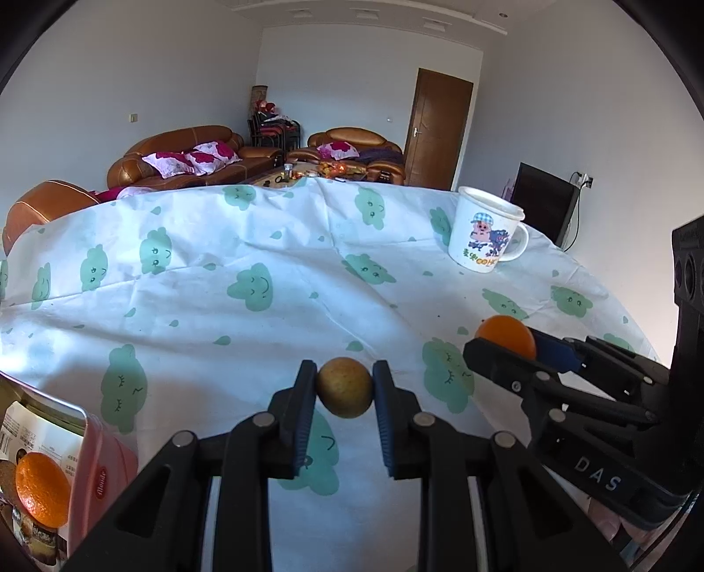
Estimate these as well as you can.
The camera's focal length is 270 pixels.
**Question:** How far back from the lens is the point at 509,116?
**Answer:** About 198.7cm.

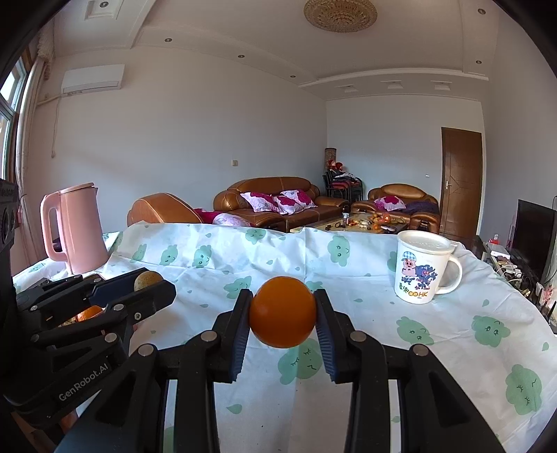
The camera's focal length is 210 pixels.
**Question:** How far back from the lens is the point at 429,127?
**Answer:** About 289.1cm.

